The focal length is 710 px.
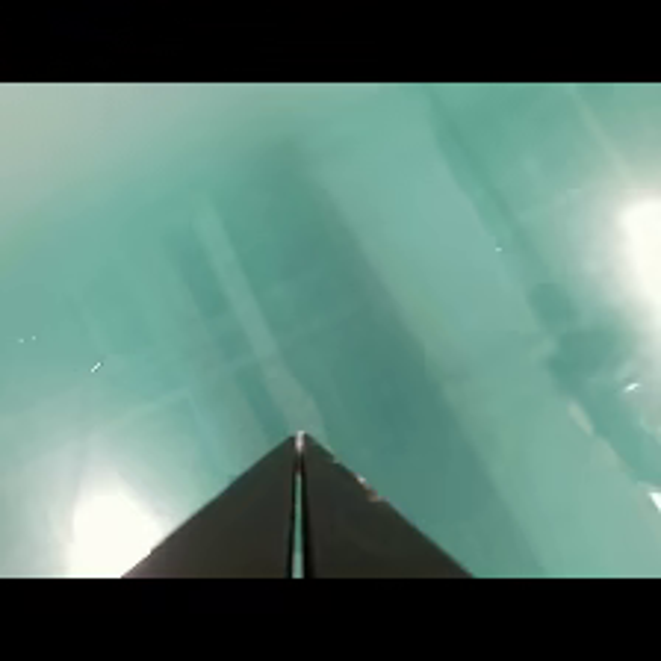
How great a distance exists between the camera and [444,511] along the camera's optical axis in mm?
452

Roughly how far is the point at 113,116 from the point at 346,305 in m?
0.225

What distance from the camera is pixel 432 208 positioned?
0.500 m

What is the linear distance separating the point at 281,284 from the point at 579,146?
23.8 cm

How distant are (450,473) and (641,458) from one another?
126 millimetres

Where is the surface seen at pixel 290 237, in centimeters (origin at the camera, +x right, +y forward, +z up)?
(-1.2, 50.0, 7.4)

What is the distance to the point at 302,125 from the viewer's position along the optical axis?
522mm

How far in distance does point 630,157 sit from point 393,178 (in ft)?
0.561

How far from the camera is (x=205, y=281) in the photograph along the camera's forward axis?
19.42 inches

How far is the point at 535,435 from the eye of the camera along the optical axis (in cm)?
46.2

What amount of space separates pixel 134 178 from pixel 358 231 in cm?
16.7

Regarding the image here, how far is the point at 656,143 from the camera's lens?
51.4 cm

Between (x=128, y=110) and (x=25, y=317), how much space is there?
171 mm

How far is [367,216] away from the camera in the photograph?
0.501 metres

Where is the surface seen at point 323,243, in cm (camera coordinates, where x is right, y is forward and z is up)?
(1.1, 49.8, 6.9)

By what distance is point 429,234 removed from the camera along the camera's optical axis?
496 millimetres

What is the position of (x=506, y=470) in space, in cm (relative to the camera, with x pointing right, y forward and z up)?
(12.8, 45.7, -8.3)

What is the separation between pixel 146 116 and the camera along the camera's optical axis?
52.4cm
